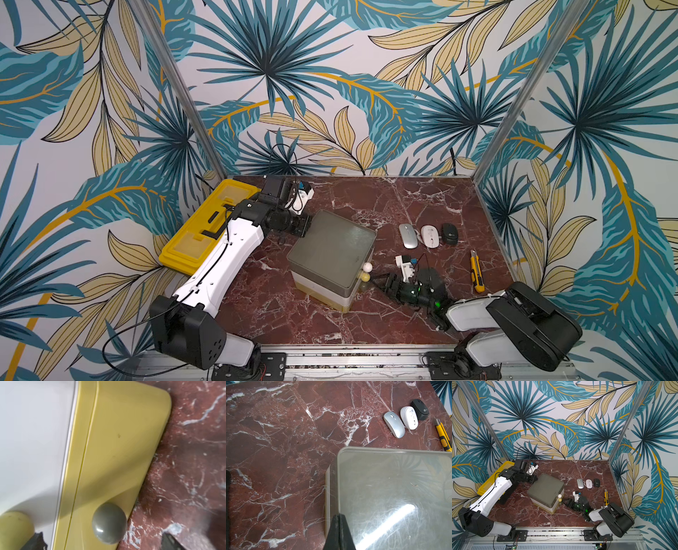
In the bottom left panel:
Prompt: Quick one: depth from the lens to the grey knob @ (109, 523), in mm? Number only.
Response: 120

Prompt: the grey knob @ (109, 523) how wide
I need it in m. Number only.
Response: 0.028

